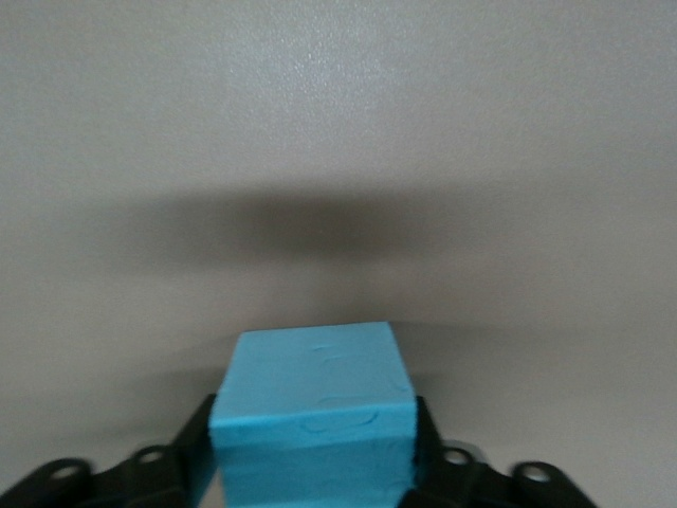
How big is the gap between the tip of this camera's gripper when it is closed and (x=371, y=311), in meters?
0.05

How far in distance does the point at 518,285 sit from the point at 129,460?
15.3 centimetres

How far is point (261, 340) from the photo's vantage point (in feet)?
0.52

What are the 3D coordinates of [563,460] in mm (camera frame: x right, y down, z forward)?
(109, 100, 200)

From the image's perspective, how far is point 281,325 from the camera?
0.561 ft

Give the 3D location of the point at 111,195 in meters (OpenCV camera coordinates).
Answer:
(-0.086, -0.024, 0.152)

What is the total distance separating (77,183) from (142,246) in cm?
3.2

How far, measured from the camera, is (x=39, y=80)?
140mm

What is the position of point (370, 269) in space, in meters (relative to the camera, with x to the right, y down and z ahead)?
(0.012, 0.004, 0.167)

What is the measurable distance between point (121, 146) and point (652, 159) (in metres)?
0.20

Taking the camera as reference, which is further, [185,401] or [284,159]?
[185,401]

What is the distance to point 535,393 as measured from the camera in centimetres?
18.8

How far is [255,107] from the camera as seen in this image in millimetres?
147

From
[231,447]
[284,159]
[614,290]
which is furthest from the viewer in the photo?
[614,290]

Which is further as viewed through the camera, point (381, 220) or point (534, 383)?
point (534, 383)

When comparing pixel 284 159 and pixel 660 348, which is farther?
pixel 660 348

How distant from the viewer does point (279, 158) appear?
6.01 inches

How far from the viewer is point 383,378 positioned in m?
0.13

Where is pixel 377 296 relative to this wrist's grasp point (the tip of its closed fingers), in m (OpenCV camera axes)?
(0.025, -0.046, 0.006)

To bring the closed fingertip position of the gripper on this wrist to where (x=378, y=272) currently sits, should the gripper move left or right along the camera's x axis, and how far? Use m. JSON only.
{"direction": "right", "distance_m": 0.025}

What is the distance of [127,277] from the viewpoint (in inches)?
6.33

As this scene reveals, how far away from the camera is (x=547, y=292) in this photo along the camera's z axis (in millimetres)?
175

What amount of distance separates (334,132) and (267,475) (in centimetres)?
11.5

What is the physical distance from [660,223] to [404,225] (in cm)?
10.9

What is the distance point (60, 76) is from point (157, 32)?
0.04 m

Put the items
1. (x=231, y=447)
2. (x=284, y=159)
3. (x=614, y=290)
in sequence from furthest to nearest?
(x=614, y=290) > (x=284, y=159) > (x=231, y=447)

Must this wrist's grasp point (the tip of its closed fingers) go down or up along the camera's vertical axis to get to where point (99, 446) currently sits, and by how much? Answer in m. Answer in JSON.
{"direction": "down", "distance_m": 0.021}
